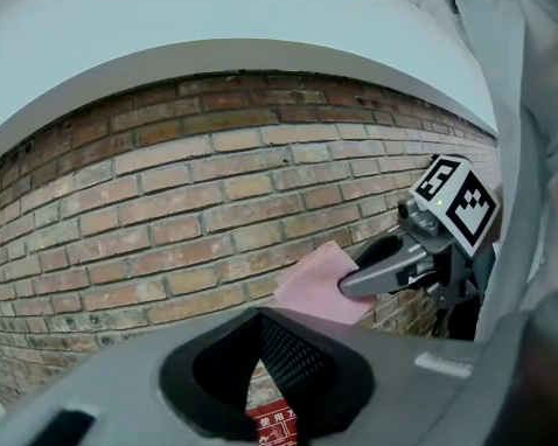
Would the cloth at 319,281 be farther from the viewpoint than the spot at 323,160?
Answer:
no
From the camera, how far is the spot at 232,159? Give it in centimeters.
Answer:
about 38.5 centimeters
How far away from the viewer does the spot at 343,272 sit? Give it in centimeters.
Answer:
about 20.2 centimeters
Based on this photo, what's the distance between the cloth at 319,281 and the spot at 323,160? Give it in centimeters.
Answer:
about 36.2 centimeters
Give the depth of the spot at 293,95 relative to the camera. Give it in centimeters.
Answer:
about 44.1 centimeters
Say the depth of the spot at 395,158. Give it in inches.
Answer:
about 22.2 inches
